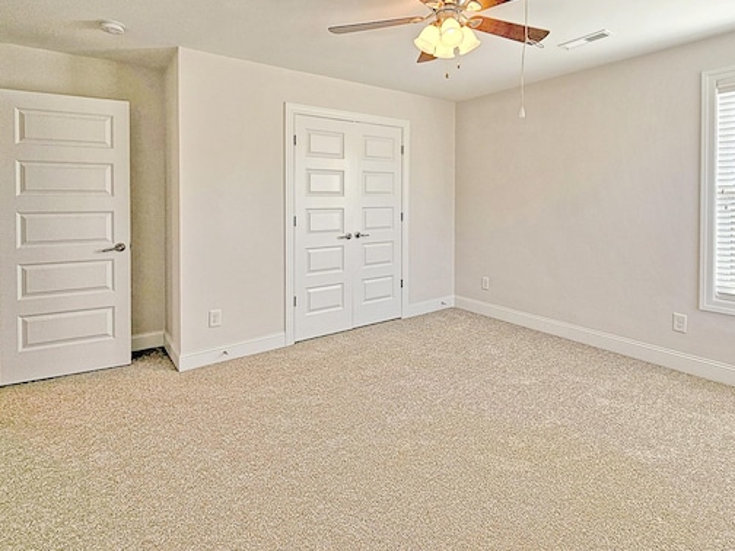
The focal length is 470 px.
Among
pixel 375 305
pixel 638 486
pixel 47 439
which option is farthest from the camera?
pixel 375 305

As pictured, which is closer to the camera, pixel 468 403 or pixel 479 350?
pixel 468 403

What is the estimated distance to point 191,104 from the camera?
148 inches

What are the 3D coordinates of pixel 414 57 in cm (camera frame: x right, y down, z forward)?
(40, -182, 381)

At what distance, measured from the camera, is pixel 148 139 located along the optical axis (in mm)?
4268

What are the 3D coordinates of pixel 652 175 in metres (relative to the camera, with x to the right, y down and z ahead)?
(2.36, -0.83, 3.67)

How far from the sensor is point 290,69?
4.21 m

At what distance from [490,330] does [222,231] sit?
2793 mm

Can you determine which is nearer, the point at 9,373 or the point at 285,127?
the point at 9,373

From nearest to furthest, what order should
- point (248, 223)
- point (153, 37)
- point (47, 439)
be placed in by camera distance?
1. point (47, 439)
2. point (153, 37)
3. point (248, 223)

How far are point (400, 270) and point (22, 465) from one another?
3635mm

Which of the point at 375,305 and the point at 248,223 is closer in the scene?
the point at 248,223

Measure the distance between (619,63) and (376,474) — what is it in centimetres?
381

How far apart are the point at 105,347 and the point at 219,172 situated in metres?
1.69

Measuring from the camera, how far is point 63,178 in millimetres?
3699

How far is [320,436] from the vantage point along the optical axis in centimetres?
269

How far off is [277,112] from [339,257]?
1481 millimetres

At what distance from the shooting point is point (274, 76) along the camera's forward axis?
4151 mm

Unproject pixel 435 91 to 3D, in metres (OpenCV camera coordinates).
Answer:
(0.75, -2.01, 4.97)

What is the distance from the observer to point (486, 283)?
5.35m

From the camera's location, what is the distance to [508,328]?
483cm

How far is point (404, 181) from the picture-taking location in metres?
5.19

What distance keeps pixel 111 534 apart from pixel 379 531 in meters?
1.07
